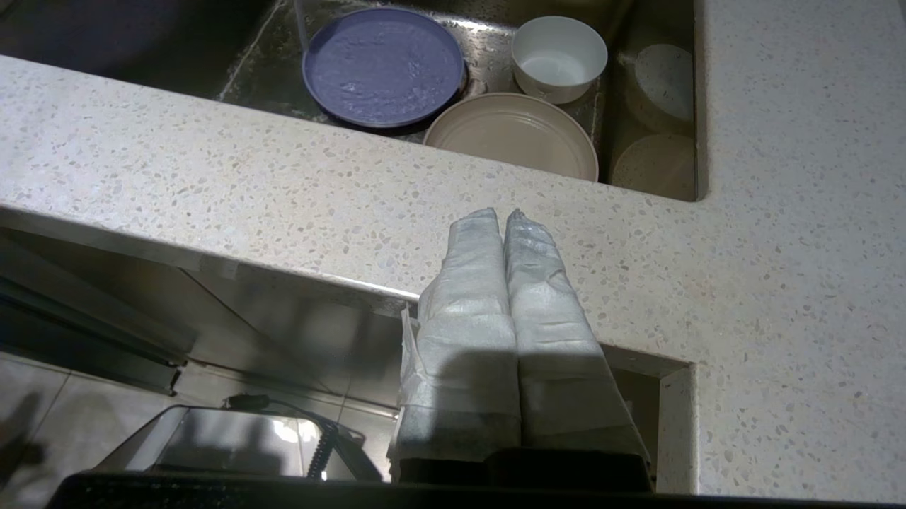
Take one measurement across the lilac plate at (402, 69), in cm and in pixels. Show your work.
True size ≈ 20.1 cm
Edge pixels: (301, 69), (465, 69)
Size in pixels = 465 - 301 = 164 px
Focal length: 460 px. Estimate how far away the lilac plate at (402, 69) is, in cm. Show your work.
Depth = focal length · true size / size in pixels = 460 · 20.1 / 164 = 56.4 cm
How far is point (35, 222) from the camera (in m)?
0.255
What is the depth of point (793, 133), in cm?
29.3
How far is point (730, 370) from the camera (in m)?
0.221
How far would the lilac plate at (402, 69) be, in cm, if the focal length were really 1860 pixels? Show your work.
Depth = focal length · true size / size in pixels = 1860 · 20.1 / 164 = 228.0 cm
